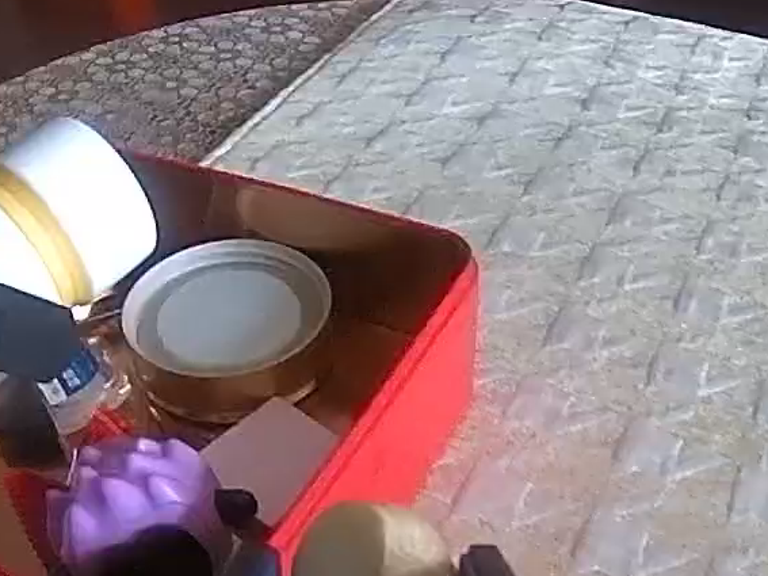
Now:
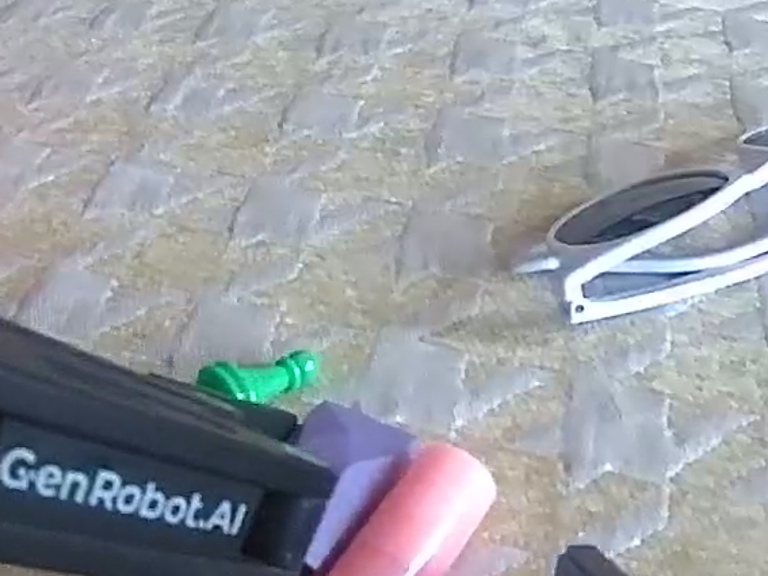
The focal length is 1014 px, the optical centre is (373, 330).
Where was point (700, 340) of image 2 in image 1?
out of view
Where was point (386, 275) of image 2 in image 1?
out of view
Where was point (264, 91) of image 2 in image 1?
out of view
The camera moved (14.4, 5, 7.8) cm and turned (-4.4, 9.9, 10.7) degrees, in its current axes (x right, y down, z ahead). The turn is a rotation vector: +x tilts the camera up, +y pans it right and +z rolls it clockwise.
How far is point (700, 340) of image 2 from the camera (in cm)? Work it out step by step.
Match in image 1: out of view, so can't triangulate
Depth ≈ 21.5 cm
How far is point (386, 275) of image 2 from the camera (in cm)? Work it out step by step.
Match in image 1: out of view, so can't triangulate
Depth ≈ 23.4 cm
